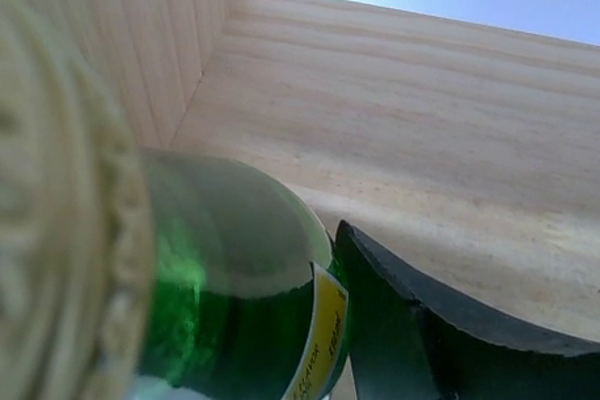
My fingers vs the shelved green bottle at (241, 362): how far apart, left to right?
right by 0.008 m
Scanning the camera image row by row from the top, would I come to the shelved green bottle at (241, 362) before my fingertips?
no
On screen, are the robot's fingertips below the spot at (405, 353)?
no
